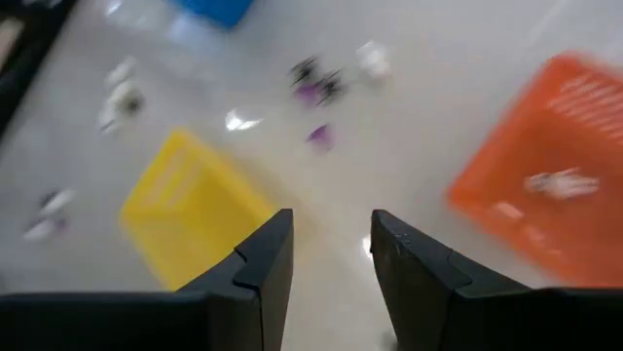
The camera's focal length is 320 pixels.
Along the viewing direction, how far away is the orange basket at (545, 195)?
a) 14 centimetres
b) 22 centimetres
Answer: b)
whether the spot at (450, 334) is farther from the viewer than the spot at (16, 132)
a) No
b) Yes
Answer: a)
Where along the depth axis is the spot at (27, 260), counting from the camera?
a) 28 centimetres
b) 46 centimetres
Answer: b)
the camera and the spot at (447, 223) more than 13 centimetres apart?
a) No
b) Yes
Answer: b)
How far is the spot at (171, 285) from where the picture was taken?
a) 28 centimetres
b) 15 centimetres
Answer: a)
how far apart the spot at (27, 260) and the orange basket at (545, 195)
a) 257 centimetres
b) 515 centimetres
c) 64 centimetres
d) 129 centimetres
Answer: c)
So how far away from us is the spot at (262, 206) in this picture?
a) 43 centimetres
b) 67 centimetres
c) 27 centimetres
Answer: c)
